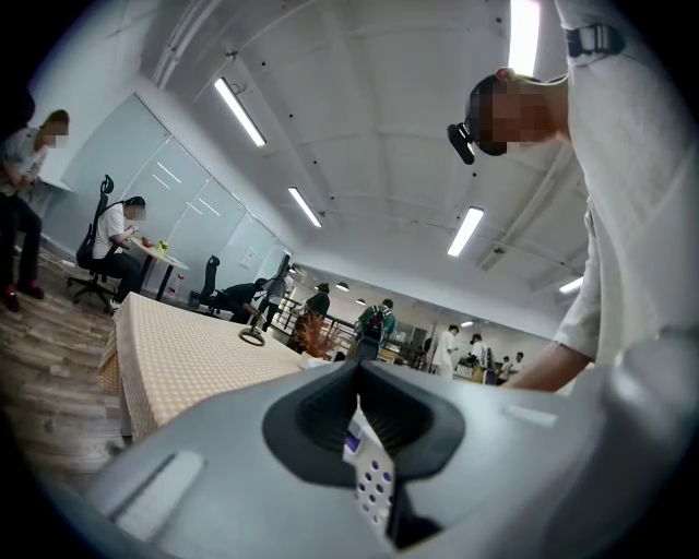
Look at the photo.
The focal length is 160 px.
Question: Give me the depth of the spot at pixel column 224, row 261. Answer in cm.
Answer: about 296.5 centimeters

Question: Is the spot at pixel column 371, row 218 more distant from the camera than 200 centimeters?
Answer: yes

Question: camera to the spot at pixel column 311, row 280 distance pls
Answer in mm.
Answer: about 6239 millimeters

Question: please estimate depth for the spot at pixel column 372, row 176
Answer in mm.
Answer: about 2920 millimeters

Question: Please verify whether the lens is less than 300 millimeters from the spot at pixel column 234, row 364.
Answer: no

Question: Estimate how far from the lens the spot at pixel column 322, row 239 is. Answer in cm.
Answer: about 498.3 centimeters

